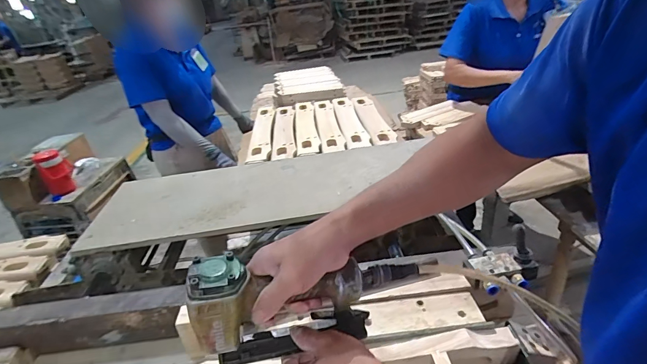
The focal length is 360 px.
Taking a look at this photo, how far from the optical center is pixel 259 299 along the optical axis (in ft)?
1.29

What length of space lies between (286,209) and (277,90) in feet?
3.48

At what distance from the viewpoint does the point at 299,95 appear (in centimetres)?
153.1

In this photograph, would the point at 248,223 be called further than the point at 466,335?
Yes

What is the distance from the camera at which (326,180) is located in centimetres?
82.1

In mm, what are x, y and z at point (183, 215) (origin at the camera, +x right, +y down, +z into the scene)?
(-290, 68, 740)

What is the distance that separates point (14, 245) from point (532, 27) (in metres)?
1.79

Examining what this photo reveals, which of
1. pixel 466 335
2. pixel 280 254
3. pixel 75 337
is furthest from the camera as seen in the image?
pixel 75 337

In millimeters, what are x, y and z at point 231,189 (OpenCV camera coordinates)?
(-207, 15, 800)

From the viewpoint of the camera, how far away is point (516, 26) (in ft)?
4.29

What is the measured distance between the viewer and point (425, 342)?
0.50 metres

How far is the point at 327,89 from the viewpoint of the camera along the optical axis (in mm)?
1583

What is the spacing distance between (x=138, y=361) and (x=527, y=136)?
0.66 meters

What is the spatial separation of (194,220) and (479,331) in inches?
21.19

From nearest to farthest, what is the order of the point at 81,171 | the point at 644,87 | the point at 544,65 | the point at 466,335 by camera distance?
the point at 644,87 → the point at 544,65 → the point at 466,335 → the point at 81,171

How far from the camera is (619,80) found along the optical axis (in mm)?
251

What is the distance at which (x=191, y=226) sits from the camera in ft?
2.30

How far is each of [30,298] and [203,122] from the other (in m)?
0.83

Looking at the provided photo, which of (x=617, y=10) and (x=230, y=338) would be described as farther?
(x=230, y=338)

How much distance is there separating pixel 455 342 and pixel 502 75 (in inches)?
46.06

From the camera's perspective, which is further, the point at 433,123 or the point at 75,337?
the point at 433,123

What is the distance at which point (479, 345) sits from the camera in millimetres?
490

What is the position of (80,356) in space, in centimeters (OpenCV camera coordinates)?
(-41.3, 29.6, 61.2)
